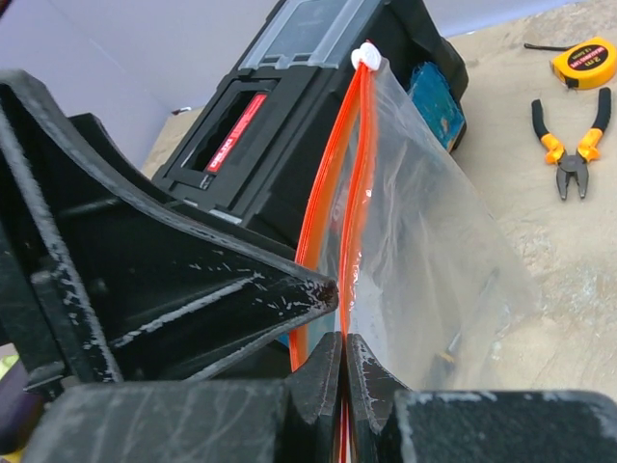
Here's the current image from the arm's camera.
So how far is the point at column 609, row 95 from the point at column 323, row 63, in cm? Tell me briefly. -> I get 30.8 centimeters.
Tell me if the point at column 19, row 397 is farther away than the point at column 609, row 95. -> Yes
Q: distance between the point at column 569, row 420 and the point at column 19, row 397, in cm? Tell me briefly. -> Straight line: 67.0 centimeters.
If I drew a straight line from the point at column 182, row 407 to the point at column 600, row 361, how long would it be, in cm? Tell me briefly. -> About 38.4 centimeters, straight-line.
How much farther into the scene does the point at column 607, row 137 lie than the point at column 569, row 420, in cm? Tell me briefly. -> About 36.9 centimeters further away.
